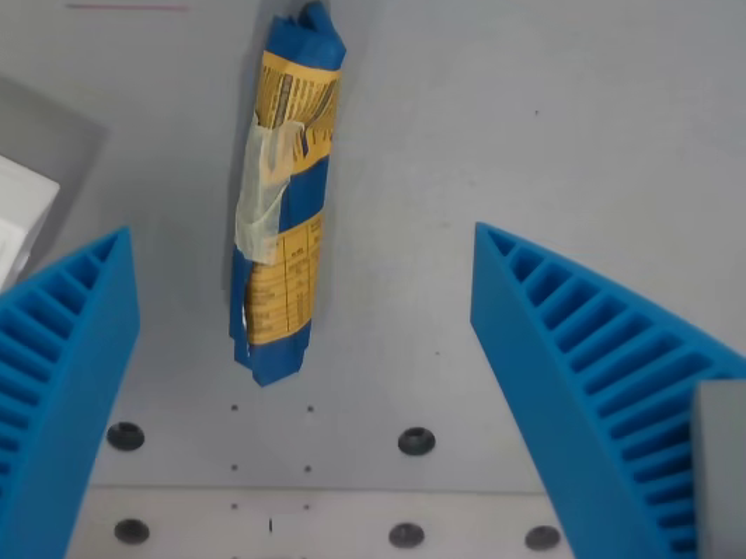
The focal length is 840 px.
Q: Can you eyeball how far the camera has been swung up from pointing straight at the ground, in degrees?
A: About 29 deg
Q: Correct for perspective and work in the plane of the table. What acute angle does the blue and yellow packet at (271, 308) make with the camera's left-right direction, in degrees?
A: About 82 deg
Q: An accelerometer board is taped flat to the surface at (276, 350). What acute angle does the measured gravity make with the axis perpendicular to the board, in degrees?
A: About 28 deg
